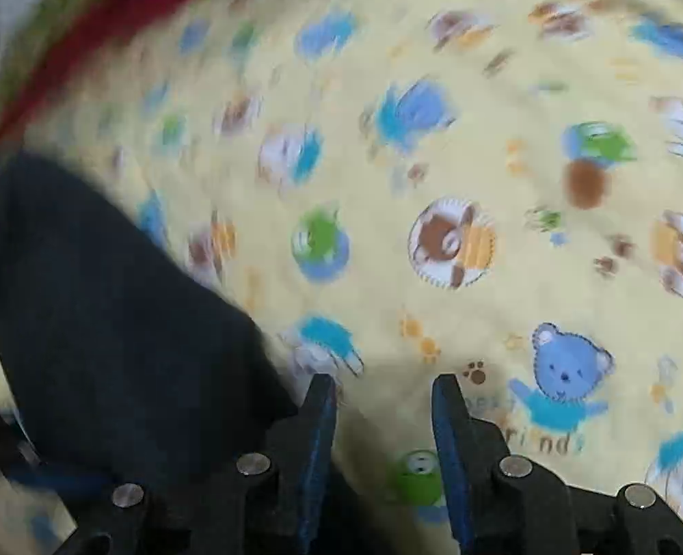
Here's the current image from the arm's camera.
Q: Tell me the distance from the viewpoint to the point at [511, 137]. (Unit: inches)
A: Maybe 5 in.
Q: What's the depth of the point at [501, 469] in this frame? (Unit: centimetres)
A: 7 cm.
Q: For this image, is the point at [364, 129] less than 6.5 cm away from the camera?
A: No.
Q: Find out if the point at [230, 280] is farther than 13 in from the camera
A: No.
